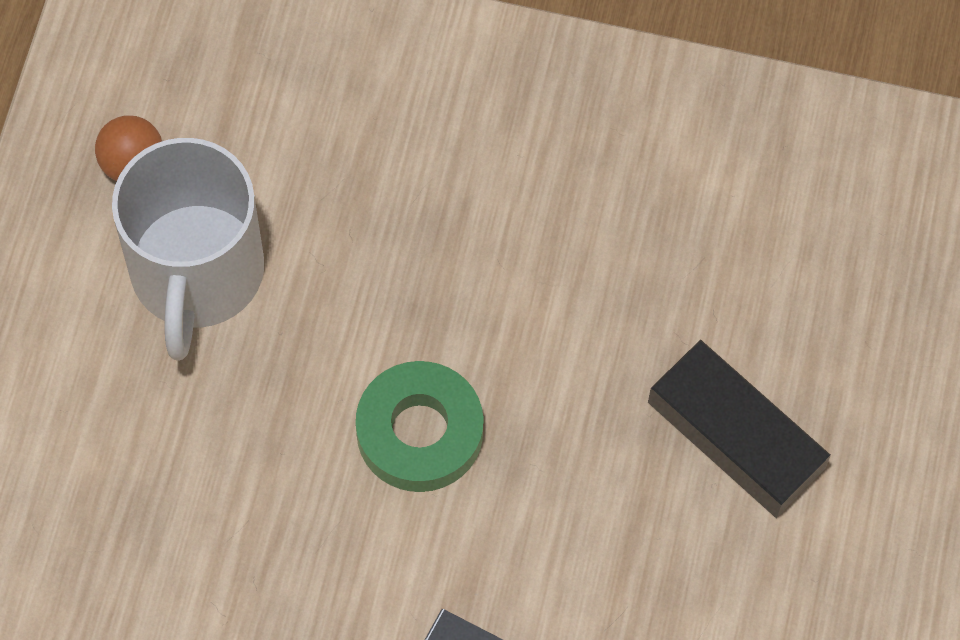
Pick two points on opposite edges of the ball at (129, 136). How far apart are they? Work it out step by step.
Physical span ≈ 3.7 cm
Endpoints: (98, 163), (147, 121)
Apparent span = sqrt((147 - 98)^2 + (163 - 121)^2) = 65 px
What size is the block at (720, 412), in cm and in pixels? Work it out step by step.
Physical span ≈ 10.1 cm
Endpoints: (672, 368), (805, 488)
Apparent span = sqrt((805 - 672)^2 + (488 - 368)^2) = 179 px
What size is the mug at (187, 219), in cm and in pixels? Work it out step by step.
Physical span ≈ 11.4 cm
Endpoints: (166, 140), (216, 323)
Apparent span = sqrt((216 - 166)^2 + (323 - 140)^2) = 190 px
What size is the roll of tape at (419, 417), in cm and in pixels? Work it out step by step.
Physical span ≈ 7.5 cm
Endpoints: (419, 361), (419, 491)
Apparent span = 491 - 361 = 130 px
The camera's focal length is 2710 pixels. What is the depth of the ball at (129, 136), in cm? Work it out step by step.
Depth = focal length * physical span / apparent span = 2710 * 3.7 / 65 = 154.3 cm
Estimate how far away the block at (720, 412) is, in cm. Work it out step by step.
Depth = focal length * physical span / apparent span = 2710 * 10.1 / 179 = 152.9 cm
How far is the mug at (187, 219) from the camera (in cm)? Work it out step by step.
Depth = focal length * physical span / apparent span = 2710 * 11.4 / 190 = 162.6 cm
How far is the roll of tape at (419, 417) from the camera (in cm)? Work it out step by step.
Depth = focal length * physical span / apparent span = 2710 * 7.5 / 130 = 156.3 cm
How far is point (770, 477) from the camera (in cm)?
150.4
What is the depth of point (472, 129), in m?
1.61
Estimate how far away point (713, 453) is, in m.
1.52
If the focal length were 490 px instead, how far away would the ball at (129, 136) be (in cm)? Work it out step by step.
Depth = focal length * physical span / apparent span = 490 * 3.7 / 65 = 27.9 cm
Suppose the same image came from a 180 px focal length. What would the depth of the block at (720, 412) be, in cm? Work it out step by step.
Depth = focal length * physical span / apparent span = 180 * 10.1 / 179 = 10.2 cm
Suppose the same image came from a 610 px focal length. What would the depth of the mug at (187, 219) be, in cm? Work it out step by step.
Depth = focal length * physical span / apparent span = 610 * 11.4 / 190 = 36.6 cm
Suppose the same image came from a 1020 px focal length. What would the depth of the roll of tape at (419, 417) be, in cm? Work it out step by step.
Depth = focal length * physical span / apparent span = 1020 * 7.5 / 130 = 58.8 cm
